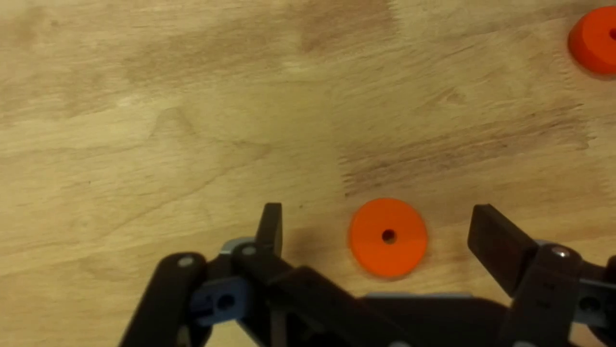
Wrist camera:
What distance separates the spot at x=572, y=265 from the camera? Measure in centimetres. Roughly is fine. about 11 centimetres
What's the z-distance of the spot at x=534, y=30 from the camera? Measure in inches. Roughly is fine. about 8 inches
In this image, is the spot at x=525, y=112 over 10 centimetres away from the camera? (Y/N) Y
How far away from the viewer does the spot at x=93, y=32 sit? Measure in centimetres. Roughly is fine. about 20 centimetres
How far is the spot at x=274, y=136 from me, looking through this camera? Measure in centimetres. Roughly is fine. about 19 centimetres
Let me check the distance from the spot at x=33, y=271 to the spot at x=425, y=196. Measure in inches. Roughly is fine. about 8 inches
